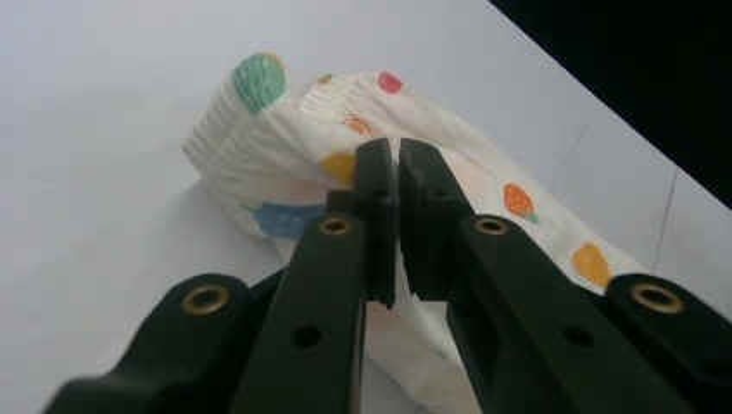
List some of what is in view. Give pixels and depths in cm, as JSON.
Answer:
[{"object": "cloth", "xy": [283, 156], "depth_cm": 12.4}]

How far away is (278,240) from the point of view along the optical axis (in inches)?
6.09

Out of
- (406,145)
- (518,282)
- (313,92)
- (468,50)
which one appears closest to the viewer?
(518,282)

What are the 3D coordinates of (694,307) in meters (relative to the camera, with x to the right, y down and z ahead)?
(0.053, 0.016, 0.060)

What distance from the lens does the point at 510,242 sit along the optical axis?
0.246 ft

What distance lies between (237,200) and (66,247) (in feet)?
0.198

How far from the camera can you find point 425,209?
0.086m

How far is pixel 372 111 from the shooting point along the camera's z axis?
20.2 centimetres

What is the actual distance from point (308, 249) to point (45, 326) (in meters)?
0.107

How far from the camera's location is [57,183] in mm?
141

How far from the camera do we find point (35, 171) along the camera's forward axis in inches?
5.53

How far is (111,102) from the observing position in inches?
6.52

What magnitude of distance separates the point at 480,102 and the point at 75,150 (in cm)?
24.7

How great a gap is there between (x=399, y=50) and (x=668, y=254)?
251 millimetres

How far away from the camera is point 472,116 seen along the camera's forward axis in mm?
266

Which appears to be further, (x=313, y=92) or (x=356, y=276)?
(x=313, y=92)

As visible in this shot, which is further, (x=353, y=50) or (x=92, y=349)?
(x=353, y=50)

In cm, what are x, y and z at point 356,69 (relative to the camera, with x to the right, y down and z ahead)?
(-0.6, -8.9, 24.2)
